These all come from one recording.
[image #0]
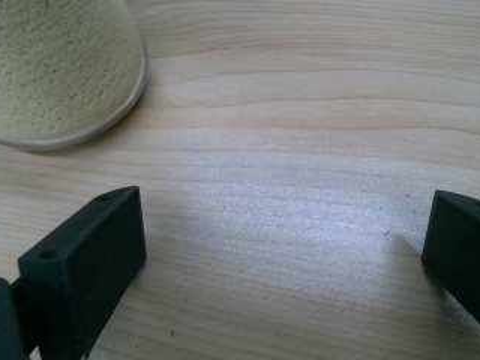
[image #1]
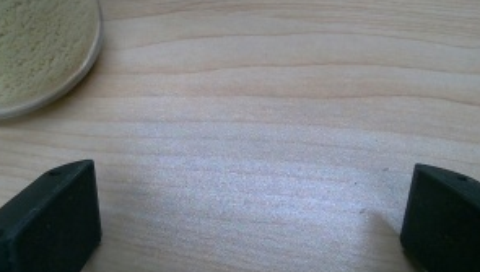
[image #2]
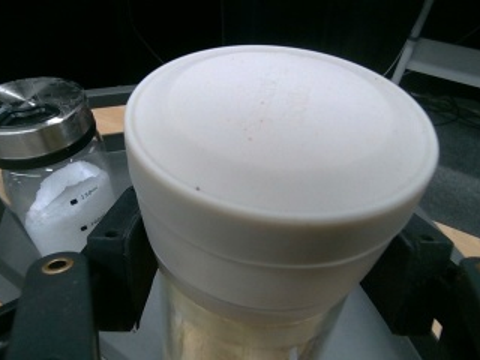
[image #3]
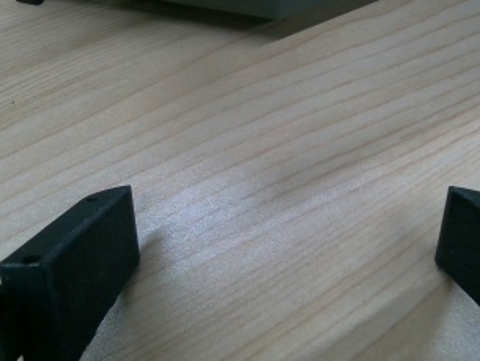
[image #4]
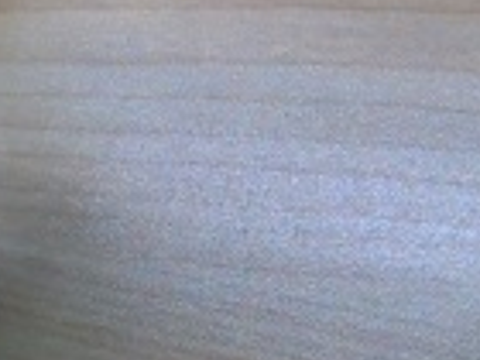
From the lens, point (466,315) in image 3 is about 8.1cm away.
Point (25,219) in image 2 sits 16.9cm from the camera.
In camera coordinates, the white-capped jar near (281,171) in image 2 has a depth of 5.5cm.
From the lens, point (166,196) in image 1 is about 8.6cm away.
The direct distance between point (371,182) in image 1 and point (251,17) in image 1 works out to 6.5cm.
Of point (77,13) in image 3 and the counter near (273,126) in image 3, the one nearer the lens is the counter near (273,126) in image 3.
